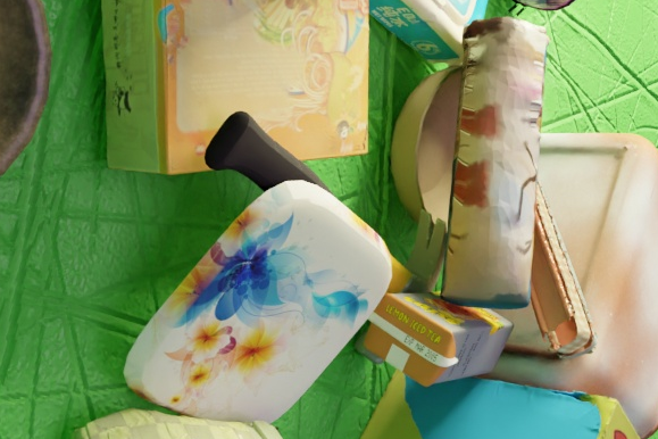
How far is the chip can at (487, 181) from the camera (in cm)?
84.1
